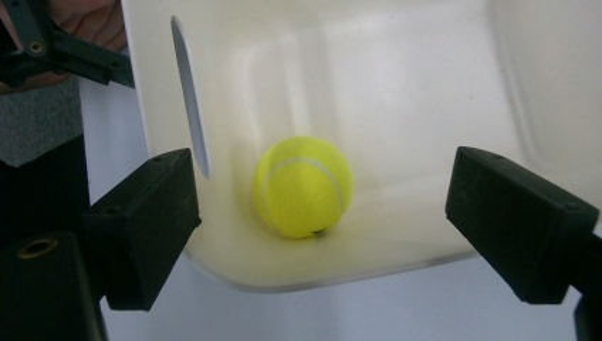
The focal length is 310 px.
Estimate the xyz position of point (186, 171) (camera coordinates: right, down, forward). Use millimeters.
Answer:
(-34, 0, 93)

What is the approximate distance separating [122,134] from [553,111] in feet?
1.116

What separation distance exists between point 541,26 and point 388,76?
118 mm

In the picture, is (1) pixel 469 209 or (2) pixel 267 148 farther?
(2) pixel 267 148

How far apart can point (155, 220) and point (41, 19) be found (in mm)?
149

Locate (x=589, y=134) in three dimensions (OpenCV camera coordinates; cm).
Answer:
(20.0, -2.5, 21.2)

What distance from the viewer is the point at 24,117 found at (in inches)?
40.25

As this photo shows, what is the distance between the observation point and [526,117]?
241mm

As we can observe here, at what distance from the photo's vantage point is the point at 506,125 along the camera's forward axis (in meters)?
0.244

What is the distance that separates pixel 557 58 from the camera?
22.8 centimetres

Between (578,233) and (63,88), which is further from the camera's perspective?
(63,88)

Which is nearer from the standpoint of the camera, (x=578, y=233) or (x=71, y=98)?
(x=578, y=233)

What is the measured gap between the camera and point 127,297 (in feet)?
0.228

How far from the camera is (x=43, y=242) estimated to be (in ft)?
0.212

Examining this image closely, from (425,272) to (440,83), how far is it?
0.152 m

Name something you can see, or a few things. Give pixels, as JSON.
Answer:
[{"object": "yellow tennis ball", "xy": [304, 186]}]

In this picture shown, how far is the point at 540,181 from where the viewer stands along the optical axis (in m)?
0.077

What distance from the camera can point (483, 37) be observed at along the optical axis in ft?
0.830
